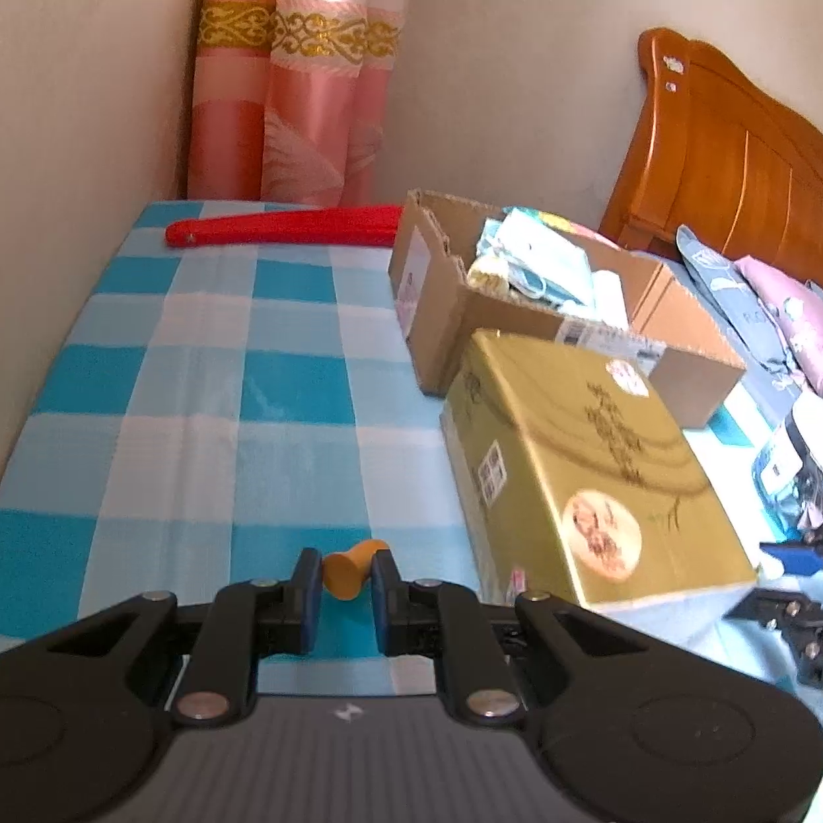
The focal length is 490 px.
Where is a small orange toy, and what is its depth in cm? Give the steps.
Location: (349, 571)
Opposite edges: (329, 593), (365, 539)
Span in pixels = sqrt((365 - 329)**2 + (593 - 539)**2) = 65 px
Actual span ~ 2.2 cm
Depth = focal length * actual span / span in pixels = 490 * 2.2 / 65 = 16.6 cm
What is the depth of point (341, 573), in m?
0.15
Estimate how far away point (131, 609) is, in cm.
8.4
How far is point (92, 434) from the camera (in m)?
0.21
